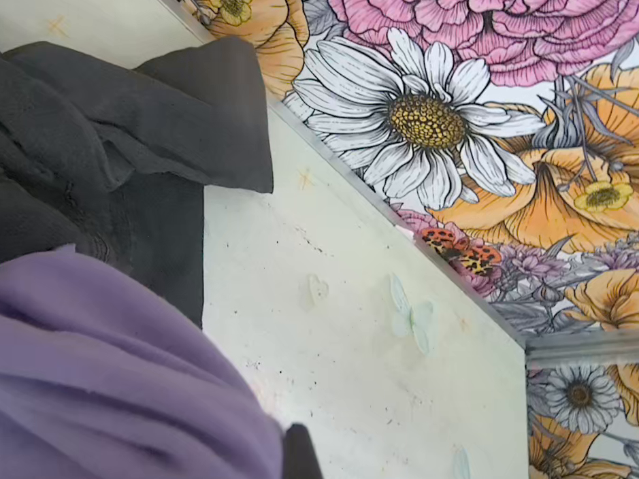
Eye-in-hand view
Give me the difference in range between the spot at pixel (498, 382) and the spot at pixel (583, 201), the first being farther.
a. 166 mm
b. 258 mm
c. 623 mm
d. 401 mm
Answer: a
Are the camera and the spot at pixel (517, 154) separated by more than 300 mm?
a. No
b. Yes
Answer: b
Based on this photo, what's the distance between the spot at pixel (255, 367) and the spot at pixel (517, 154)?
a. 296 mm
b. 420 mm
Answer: b
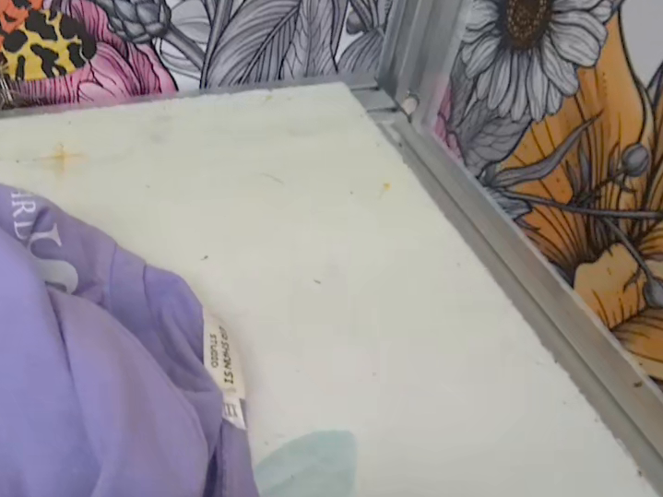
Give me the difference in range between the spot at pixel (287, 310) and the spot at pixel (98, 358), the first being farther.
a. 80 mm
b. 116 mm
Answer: b
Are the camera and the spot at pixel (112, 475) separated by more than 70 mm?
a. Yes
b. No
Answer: a
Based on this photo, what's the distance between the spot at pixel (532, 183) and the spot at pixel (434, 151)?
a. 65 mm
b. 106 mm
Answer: a
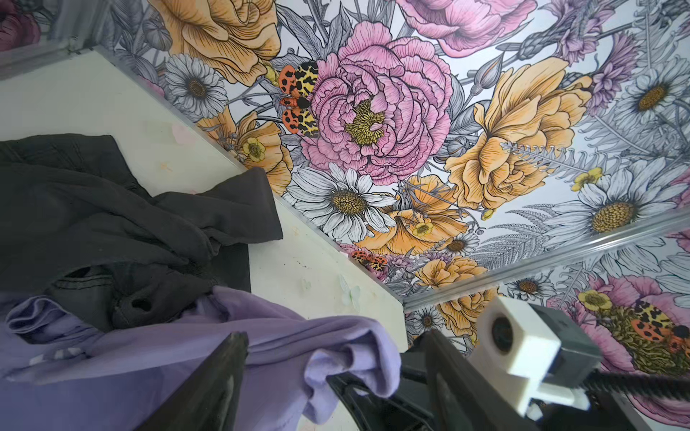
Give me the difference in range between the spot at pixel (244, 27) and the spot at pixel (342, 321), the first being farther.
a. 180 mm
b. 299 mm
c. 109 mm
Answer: b
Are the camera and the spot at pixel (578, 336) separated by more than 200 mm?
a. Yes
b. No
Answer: b
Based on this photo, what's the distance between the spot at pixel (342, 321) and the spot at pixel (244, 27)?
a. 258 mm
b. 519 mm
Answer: b
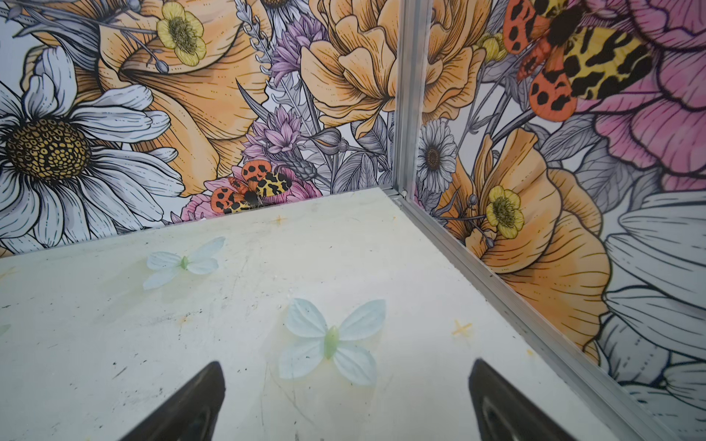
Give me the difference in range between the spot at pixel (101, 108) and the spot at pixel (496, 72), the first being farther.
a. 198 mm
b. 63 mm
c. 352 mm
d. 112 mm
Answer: b
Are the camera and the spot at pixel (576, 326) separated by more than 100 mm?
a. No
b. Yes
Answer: b
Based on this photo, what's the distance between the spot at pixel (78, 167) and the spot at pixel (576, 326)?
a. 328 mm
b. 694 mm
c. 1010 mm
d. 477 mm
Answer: b
